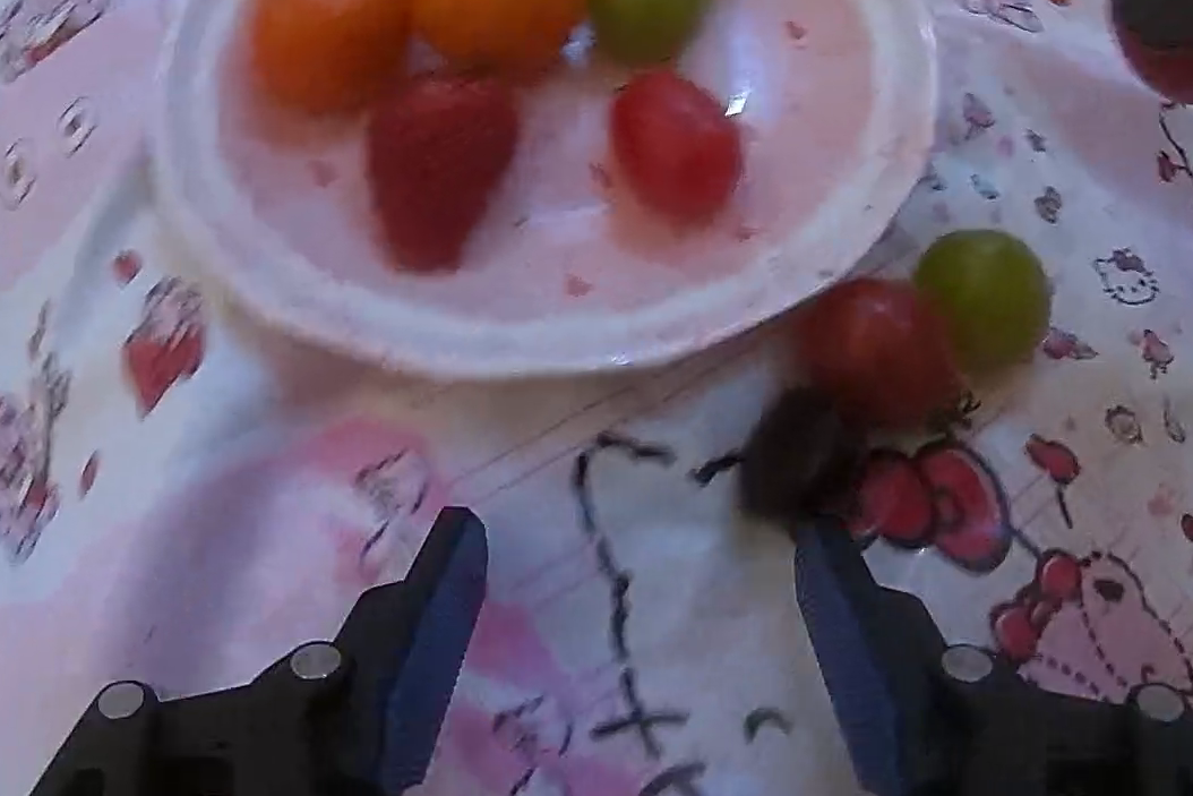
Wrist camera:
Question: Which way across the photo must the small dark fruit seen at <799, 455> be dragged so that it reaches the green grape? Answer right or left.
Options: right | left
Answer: right

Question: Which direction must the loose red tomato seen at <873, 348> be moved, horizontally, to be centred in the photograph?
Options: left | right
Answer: left

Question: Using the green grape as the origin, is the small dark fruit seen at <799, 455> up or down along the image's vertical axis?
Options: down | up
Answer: down

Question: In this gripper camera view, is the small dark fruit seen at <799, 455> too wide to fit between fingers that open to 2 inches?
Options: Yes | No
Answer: No

